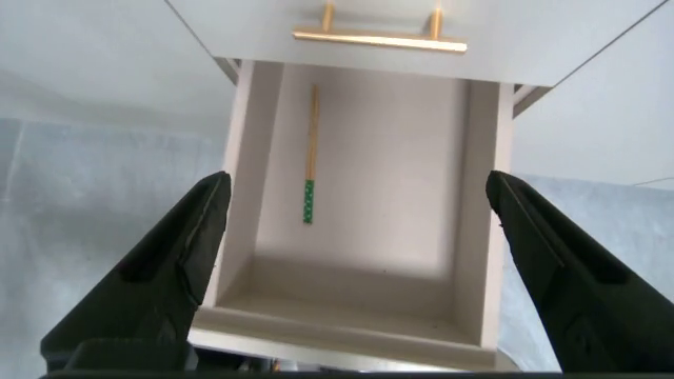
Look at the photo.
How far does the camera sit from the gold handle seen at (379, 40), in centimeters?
Approx. 29.9 cm.
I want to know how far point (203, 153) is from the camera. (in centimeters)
Approx. 98.1 cm.
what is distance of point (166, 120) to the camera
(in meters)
Approx. 0.710 m.
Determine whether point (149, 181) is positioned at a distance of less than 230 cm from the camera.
Yes.
